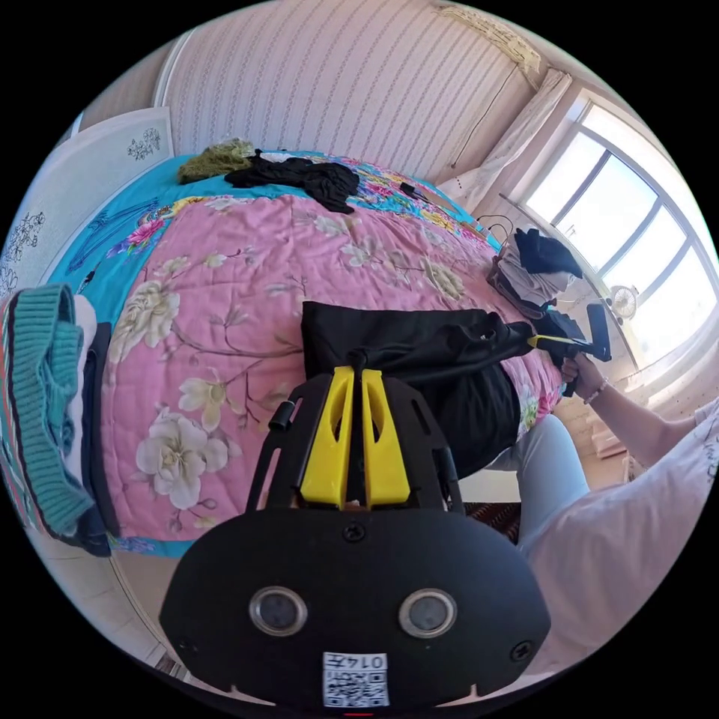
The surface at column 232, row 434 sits 217 mm from the camera.
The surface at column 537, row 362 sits 539 mm from the camera.
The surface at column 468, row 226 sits 1018 mm from the camera.
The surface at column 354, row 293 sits 399 mm from the camera.
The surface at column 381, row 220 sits 606 mm from the camera.
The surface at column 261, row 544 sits 40 mm from the camera.
